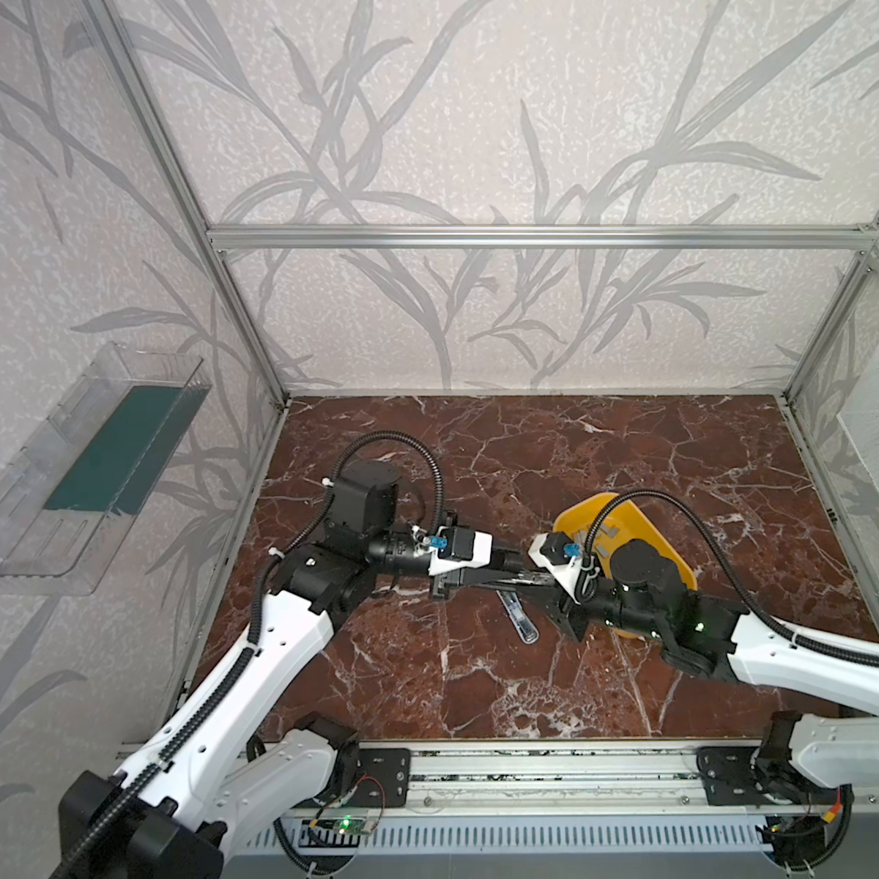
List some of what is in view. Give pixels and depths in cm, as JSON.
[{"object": "small green circuit board", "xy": [348, 823], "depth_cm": 72.3}]
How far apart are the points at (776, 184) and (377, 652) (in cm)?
102.9
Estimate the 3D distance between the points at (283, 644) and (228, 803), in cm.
15.9
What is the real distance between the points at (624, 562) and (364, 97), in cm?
76.8
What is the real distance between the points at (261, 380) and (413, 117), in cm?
64.6
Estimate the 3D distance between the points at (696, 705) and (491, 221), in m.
0.87
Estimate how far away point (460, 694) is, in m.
0.83
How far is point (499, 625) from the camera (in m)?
0.90
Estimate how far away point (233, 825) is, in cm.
47.7
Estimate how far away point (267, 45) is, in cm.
75.9
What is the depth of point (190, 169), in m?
0.88
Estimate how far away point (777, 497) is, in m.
1.07
